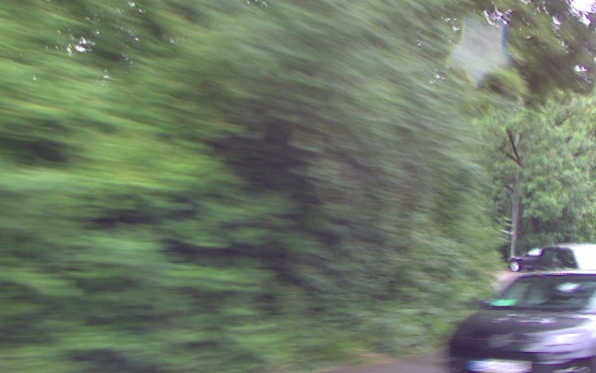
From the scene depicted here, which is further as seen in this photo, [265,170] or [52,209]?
[265,170]

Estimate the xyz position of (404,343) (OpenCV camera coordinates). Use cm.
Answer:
(166, 241, 1161)

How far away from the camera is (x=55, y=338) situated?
23.3ft

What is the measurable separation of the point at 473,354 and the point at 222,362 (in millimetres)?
2858

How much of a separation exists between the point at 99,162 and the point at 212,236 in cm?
175

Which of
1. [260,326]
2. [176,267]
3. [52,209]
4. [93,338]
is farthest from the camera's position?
[260,326]

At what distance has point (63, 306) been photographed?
23.9 ft

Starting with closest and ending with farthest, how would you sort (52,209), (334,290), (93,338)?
(52,209)
(93,338)
(334,290)

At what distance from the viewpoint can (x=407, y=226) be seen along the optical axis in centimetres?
1233

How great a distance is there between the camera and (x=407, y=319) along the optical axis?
11.8 metres

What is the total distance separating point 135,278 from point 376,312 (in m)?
5.19

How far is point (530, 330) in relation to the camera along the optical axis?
312 inches

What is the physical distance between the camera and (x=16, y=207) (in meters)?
6.37

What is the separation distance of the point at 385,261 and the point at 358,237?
1.07m

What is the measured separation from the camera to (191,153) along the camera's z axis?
8.25 metres

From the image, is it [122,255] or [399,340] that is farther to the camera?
[399,340]

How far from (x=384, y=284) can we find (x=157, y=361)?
5161 mm

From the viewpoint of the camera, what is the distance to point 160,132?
28.0 feet

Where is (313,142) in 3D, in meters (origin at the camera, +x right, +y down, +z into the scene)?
(0.15, -0.46, 8.16)

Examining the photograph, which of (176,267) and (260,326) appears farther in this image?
(260,326)

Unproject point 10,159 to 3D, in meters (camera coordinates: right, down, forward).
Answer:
(-3.08, -0.30, 7.37)

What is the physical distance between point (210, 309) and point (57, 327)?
7.03ft

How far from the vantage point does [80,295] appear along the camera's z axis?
24.2 ft
